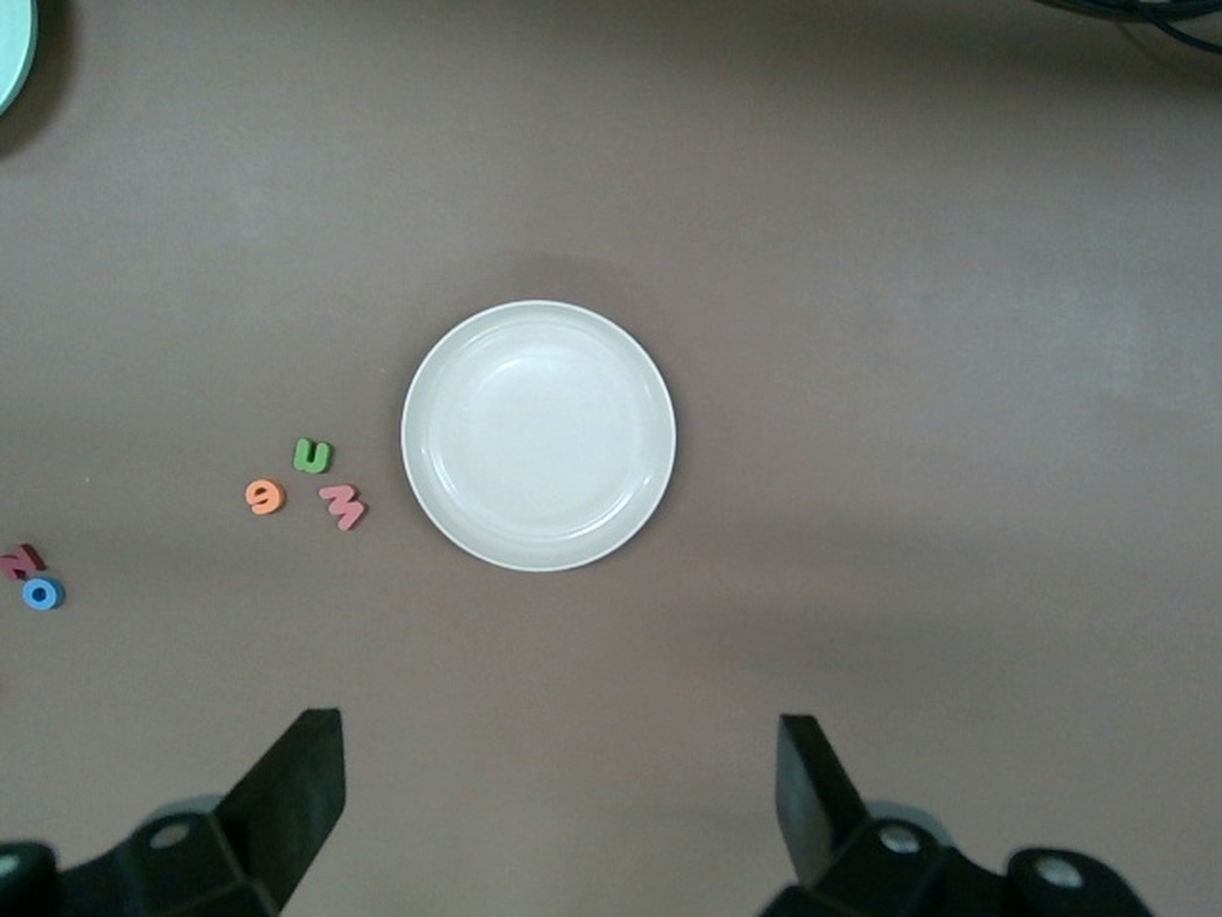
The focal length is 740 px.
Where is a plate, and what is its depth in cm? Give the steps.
Pixel: (537, 411)
Edge pixels: (401, 435), (674, 435)
Size in the image = 674 - 401 = 273 px
True size ≈ 19.7 cm
Distance = focal length · true size / size in the image = 740 · 19.7 / 273 = 53.4 cm
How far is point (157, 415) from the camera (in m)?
0.55
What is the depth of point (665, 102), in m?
0.53
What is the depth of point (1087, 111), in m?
0.53
